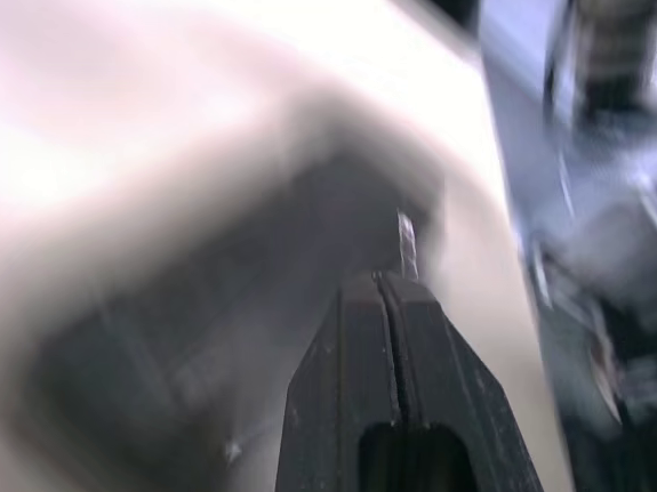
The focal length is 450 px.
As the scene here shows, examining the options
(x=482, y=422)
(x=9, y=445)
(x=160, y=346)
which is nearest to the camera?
(x=482, y=422)

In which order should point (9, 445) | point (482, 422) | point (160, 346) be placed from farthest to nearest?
point (160, 346)
point (9, 445)
point (482, 422)

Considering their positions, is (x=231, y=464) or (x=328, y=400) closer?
(x=328, y=400)

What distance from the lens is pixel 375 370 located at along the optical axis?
2.47 inches

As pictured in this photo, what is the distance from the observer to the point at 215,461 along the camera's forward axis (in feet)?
0.355

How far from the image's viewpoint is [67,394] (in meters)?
0.099

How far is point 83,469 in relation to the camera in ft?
0.304

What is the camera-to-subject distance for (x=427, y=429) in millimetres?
57

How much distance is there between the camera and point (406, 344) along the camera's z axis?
66 mm

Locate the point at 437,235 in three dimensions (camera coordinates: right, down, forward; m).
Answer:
(0.062, -0.006, 0.261)

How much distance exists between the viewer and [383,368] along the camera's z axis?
0.063 meters

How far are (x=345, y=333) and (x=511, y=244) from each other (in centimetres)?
28.7

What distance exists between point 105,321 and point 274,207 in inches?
3.58

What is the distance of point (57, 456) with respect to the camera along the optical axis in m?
0.092

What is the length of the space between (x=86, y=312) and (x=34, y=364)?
17 mm

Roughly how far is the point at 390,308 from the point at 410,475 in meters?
0.025

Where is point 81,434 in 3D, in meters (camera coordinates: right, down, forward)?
(-0.053, 0.040, 0.095)

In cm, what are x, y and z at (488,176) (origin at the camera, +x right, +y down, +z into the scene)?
(13.4, -5.9, 38.0)

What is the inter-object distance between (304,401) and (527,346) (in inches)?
8.97

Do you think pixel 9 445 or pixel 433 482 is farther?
pixel 9 445

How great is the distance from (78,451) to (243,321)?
5.5cm

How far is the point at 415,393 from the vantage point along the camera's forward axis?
6.0 cm

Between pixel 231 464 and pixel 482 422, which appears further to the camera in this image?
pixel 231 464
